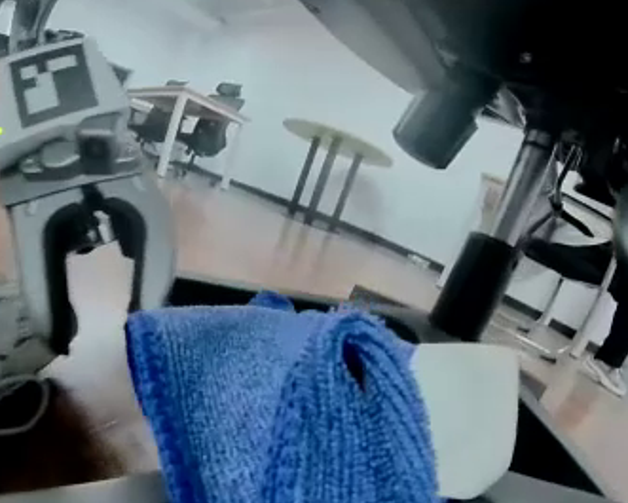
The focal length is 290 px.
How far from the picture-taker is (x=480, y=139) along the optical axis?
234.3cm

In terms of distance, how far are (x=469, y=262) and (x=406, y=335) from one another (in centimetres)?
7.8

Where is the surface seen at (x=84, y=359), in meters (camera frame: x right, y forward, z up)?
(-0.258, 0.259, -0.109)

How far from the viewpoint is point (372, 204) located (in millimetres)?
2673

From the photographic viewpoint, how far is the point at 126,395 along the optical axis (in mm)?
241

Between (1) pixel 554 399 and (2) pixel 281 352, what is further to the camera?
(1) pixel 554 399

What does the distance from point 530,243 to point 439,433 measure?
1281mm

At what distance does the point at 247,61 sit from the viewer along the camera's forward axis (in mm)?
3226

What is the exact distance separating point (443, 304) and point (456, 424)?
18.7cm

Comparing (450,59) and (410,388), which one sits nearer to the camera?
(410,388)

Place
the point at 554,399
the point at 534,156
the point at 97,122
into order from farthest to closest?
the point at 554,399, the point at 534,156, the point at 97,122

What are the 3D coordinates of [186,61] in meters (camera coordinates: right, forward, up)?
(-1.726, 3.524, 2.617)

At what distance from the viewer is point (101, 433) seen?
190 mm

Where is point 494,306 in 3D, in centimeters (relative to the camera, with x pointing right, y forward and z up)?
(14.7, 20.4, -4.1)

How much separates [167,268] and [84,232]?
9.1 centimetres

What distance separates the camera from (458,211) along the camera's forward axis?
240.1 cm

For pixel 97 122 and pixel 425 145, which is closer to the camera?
pixel 97 122

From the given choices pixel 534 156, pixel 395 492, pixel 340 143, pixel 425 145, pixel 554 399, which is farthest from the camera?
pixel 340 143

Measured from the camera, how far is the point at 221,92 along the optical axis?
3286mm

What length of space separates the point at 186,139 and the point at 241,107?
28.18 inches

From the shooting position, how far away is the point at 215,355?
0.216 feet

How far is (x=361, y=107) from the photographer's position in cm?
276.1

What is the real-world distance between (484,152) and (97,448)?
9.687 ft
